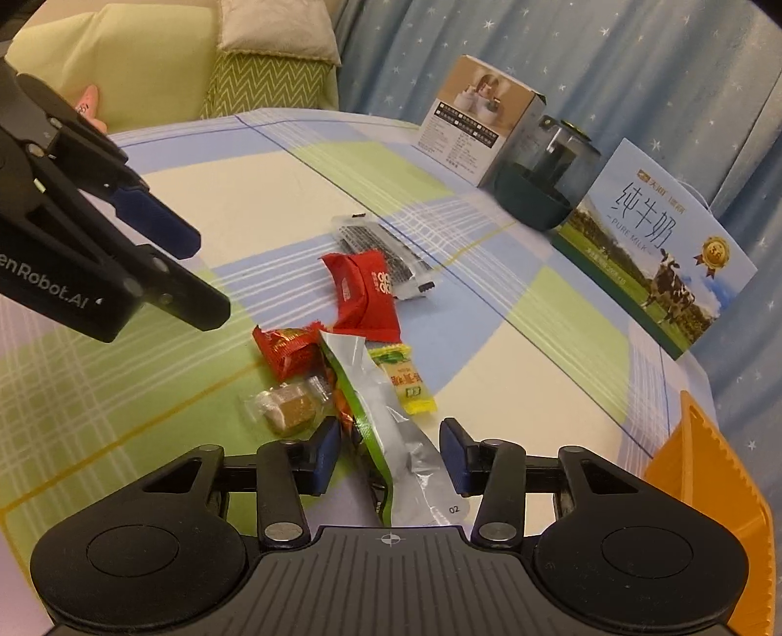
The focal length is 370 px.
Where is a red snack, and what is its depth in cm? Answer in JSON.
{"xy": [365, 299], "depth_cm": 20.7}
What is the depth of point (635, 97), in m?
0.512
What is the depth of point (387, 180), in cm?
38.8
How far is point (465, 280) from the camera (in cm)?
30.4
